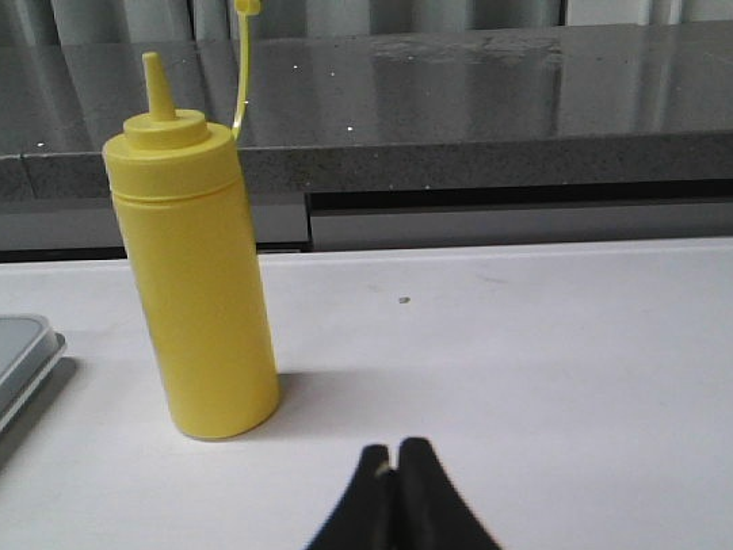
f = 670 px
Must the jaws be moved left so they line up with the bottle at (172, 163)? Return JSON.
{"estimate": true}

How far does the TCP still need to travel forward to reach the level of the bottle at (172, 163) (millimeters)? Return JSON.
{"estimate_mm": 203}

